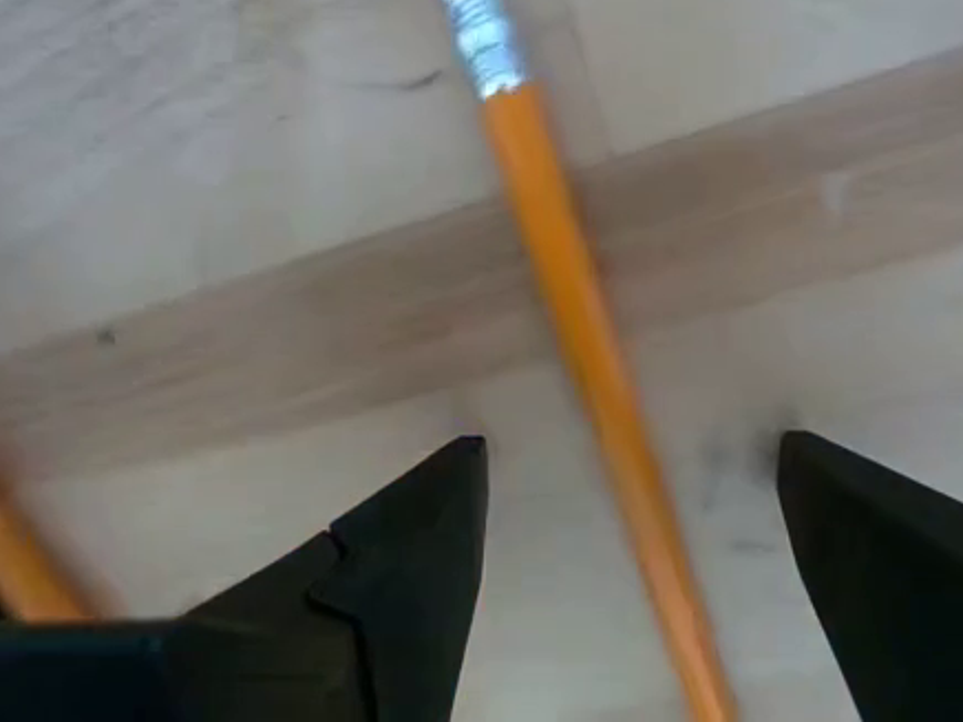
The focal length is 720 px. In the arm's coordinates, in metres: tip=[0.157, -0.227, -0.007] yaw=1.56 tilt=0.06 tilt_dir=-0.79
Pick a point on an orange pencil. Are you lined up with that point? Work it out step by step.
Orange pencil: pixel (540, 195)
Going straight down, the gripper lands at: (628, 457)
Error right in the image ≈ -0.012 m
Error up in the image ≈ 0.040 m
Image right, in the arm's axes = (cos(yaw), sin(yaw)) = (cos(1.56), sin(1.56)) = (0.011, 1.000)
Image up, in the arm's axes = (-sin(yaw), cos(yaw)) = (-1.000, 0.011)
Move = error right × image right + error up × image up = -0.012 × (0.011, 1.000) + 0.040 × (-1.000, 0.011) = (-0.040, -0.012) m
Goal = tip + move = (0.157, -0.227) + (-0.040, -0.012) = (0.117, -0.239) m
Distance to move = √((-0.040)² + (-0.012)²) = 0.042 m
Lined up (within 0.02 m)? 0.042 ≥ 0.02, so no
